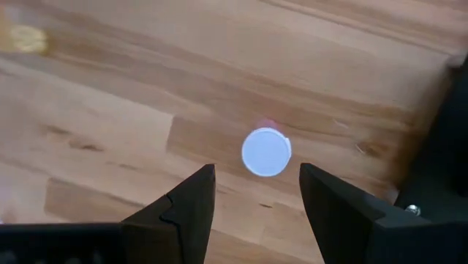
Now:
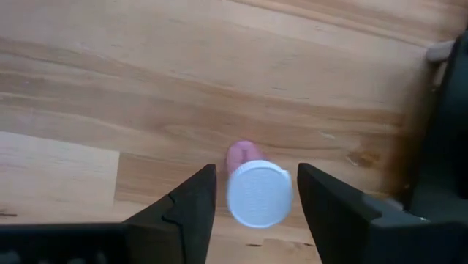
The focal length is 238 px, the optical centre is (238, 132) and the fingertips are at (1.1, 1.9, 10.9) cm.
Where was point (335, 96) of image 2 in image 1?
[352, 91]
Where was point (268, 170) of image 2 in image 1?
[272, 133]
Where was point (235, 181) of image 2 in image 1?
[248, 138]
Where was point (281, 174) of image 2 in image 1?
[284, 141]
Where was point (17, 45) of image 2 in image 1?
[110, 29]
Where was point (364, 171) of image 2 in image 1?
[371, 159]
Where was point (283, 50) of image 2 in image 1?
[311, 48]
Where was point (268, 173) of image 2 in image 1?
[272, 135]
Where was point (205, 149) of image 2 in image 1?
[237, 121]
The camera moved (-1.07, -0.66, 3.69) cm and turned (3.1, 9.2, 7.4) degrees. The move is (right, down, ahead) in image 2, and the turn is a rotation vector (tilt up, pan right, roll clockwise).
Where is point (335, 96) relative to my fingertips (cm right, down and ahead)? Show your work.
In image 1: (352, 91)
Lens distortion: small
Corrected for the turn = (352, 91) rotated by (-3.1, -9.2, -7.4) degrees = (302, 95)
Parallax in x = 302 − 335 = -33 px
Pixels from centre = 302 − 238 = 64 px
Depth = (focal length × move right − pixels from centre × move ahead) / parallax = (238 × (-1.07) − 64 × 3.69) / (-33) = (-254.66 − 236.16) / (-33) = -490.82 / (-33) = 14.9 cm
Right of the camera = (x − centre x) × depth / focal length = (335 − 238) × 14.9 / 238 = 6.1 cm
Down from the camera = (y − centre y) × depth / focal length = (96 − 132) × 14.9 / 238 = -2.3 cm
From the fingertips = (right, down, depth) − fingertips = (6.1, -2.3, 14.9) − (1.1, 1.9, 10.9) = (5.0, -4.2, 4.0) cm
Would closing now pinch that exact spot? no
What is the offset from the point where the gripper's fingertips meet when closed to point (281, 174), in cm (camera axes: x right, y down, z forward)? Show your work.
In image 1: (284, 141)
Lens distortion: small
Corrected for the turn = (284, 141) rotated by (-3.1, -9.2, -7.4) degrees = (247, 150)
Parallax in x = 247 − 281 = -34 px
Pixels from centre = 247 − 238 = 9 px
Depth = (focal length × move right − pixels from centre × move ahead) / parallax = (238 × (-1.07) − 9 × 3.69) / (-34) = (-254.66 − 33.21) / (-34) = -287.87 / (-34) = 8.5 cm
Right of the camera = (x − centre x) × depth / focal length = (281 − 238) × 8.5 / 238 = 1.5 cm
Down from the camera = (y − centre y) × depth / focal length = (174 − 132) × 8.5 / 238 = 1.5 cm
From the fingertips = (right, down, depth) − fingertips = (1.5, 1.5, 8.5) − (1.1, 1.9, 10.9) = (0.4, -0.4, -2.4) cm
Would closing now pinch that exact spot? maybe
